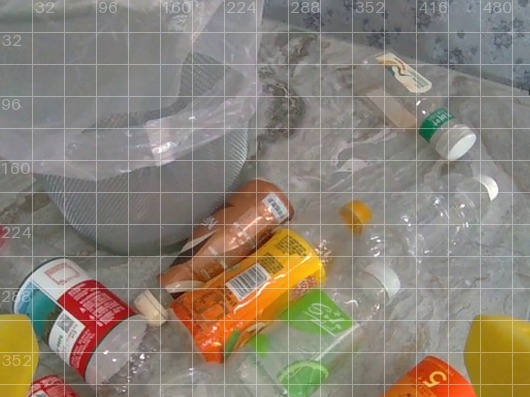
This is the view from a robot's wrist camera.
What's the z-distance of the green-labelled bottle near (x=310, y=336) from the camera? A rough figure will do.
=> ~13 in
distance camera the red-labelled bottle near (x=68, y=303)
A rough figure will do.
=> ~13 in
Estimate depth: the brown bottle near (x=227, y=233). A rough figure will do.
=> ~15 in
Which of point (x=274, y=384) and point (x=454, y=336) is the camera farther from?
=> point (x=454, y=336)
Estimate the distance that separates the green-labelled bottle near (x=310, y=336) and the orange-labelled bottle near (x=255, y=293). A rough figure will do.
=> ~2 in
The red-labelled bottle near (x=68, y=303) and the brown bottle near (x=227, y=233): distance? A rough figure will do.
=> ~6 in
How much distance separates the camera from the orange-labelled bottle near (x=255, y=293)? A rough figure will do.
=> ~14 in
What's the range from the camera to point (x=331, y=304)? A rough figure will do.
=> ~14 in
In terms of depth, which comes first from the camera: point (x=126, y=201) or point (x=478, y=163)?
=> point (x=126, y=201)
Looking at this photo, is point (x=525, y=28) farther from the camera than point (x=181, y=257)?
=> yes
